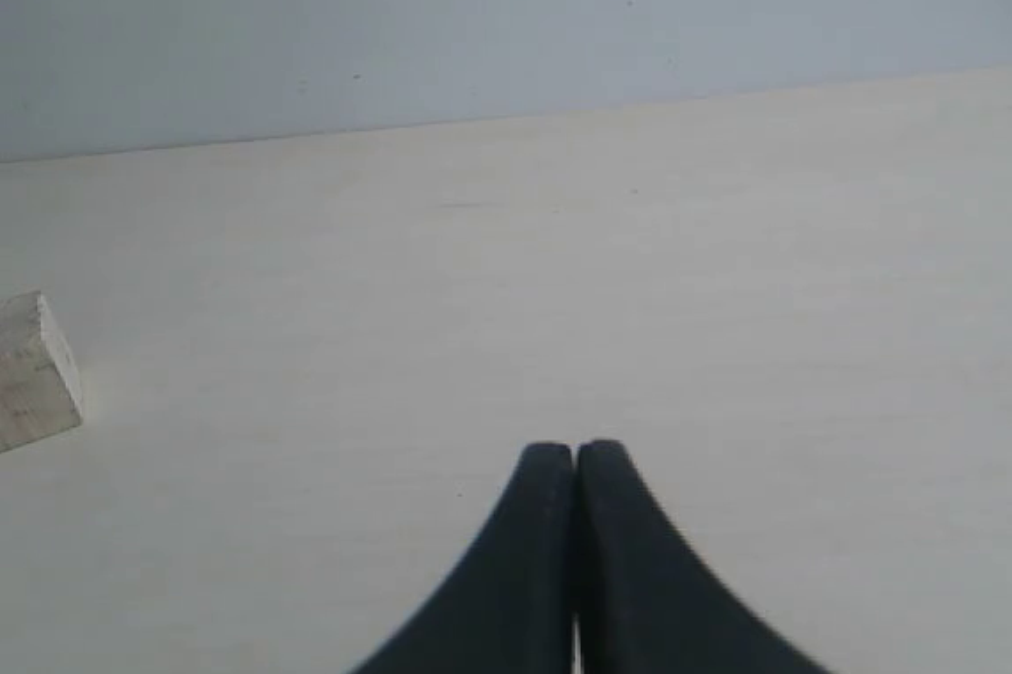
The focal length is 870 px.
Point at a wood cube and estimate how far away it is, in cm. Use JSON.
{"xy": [34, 371], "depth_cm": 39.8}
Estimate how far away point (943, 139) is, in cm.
60.1
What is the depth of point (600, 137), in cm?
65.2
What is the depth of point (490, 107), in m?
0.69
